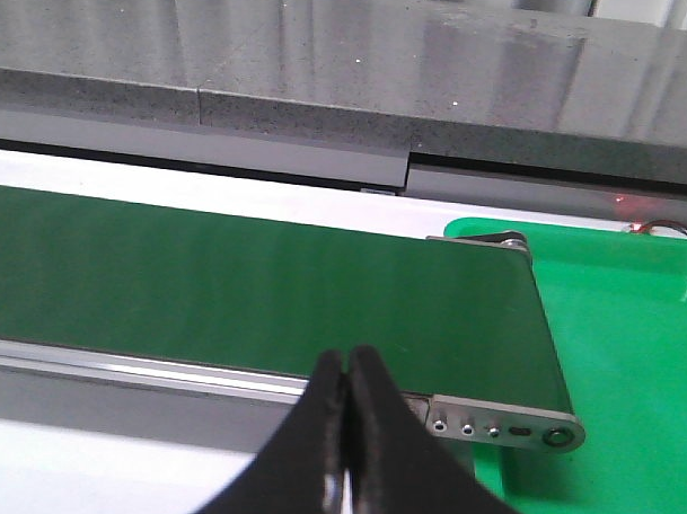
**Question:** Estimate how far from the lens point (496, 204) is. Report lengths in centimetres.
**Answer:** 61.9

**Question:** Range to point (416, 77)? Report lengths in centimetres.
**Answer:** 66.2

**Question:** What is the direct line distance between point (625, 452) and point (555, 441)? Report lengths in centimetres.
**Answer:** 9.8

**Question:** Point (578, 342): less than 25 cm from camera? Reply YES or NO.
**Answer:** NO

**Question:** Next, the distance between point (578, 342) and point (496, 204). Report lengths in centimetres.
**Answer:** 21.4

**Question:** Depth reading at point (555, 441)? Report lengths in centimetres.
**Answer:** 29.9

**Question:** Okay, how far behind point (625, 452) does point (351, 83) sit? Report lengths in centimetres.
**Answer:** 25.9

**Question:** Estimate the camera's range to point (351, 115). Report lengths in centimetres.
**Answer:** 56.1

